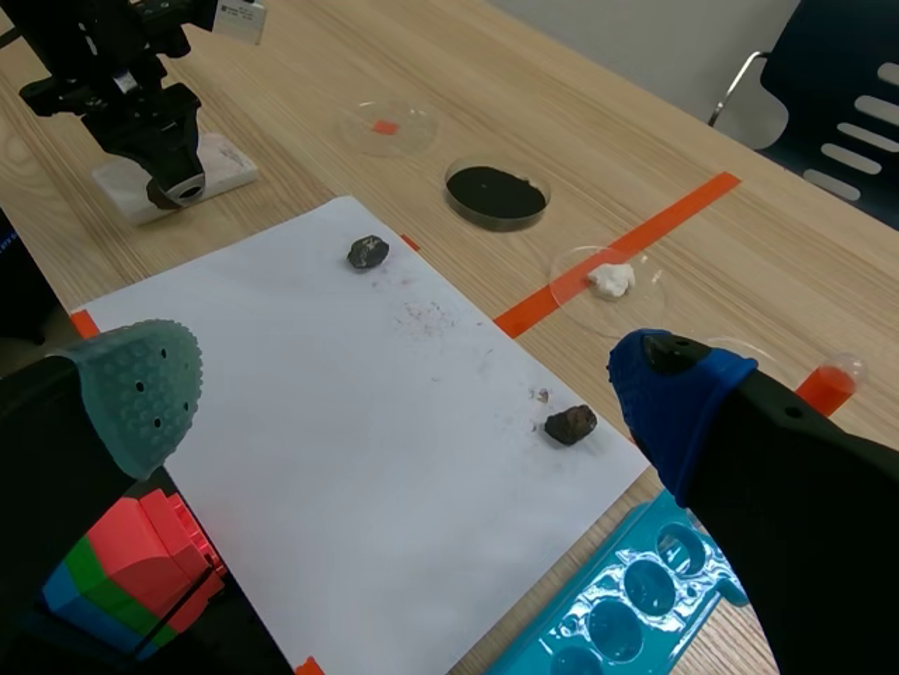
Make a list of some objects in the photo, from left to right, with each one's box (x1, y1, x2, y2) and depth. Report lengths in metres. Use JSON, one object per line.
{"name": "white paper sheet", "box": [87, 198, 646, 675], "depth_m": 0.299}
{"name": "petri dish", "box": [339, 100, 438, 158], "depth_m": 0.493}
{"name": "dark rock", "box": [347, 235, 389, 270], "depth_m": 0.371}
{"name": "petri dish", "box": [444, 155, 551, 232], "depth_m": 0.445}
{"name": "black powder", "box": [447, 166, 548, 219], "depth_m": 0.445}
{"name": "dark rock", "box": [544, 405, 597, 446], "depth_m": 0.305}
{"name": "petri dish", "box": [549, 246, 669, 339], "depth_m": 0.394}
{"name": "white powder chunk", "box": [589, 263, 636, 298], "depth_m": 0.390}
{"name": "petri dish", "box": [700, 336, 796, 388], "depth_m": 0.374}
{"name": "dark blue chair", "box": [709, 0, 899, 229], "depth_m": 0.920}

